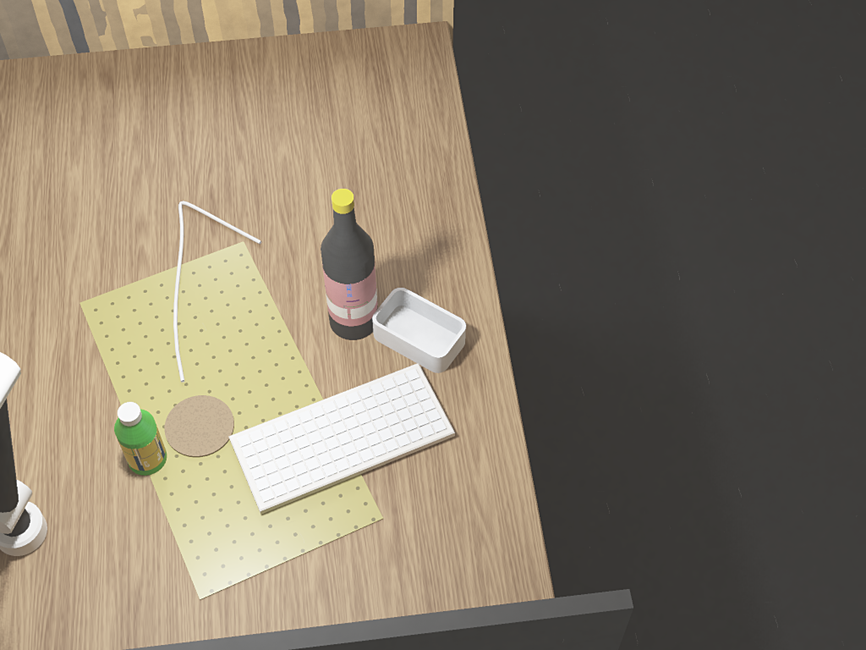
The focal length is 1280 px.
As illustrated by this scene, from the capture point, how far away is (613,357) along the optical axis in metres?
3.030

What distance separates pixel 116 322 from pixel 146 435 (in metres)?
0.286

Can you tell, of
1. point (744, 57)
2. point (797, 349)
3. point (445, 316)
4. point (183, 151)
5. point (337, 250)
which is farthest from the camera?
point (744, 57)

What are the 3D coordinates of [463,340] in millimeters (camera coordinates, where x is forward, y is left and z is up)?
(1938, -45, -24)

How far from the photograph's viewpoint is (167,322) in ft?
6.488

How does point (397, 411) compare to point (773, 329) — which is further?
point (773, 329)

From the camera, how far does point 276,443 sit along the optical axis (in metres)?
1.843

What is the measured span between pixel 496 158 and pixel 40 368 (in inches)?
66.72

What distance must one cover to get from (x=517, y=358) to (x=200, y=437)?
4.218ft

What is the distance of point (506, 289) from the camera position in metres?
3.135

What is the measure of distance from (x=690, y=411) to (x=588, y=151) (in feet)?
2.646

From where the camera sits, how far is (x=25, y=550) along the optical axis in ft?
5.765

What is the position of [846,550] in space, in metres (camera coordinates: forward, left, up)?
(2.764, -0.894, -0.486)

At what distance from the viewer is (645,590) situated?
271.4 cm

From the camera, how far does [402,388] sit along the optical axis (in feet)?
6.212

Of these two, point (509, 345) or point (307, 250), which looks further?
point (509, 345)

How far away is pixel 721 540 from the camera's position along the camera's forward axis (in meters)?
2.777

